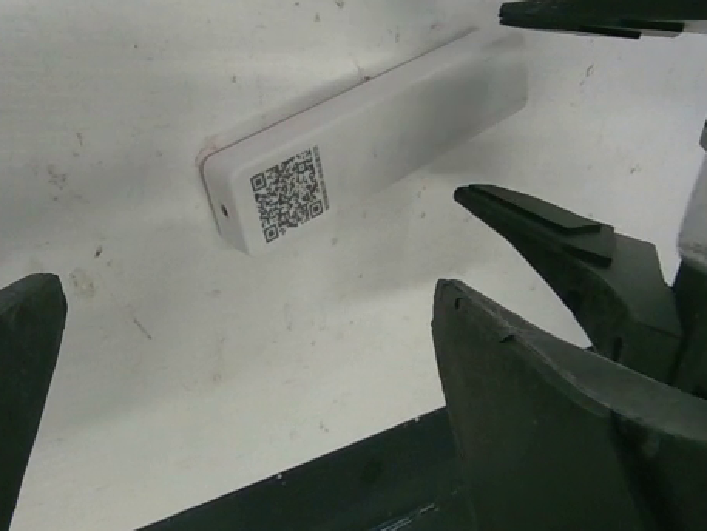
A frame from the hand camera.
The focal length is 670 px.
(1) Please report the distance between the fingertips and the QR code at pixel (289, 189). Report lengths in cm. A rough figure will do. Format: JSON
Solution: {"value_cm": 8}
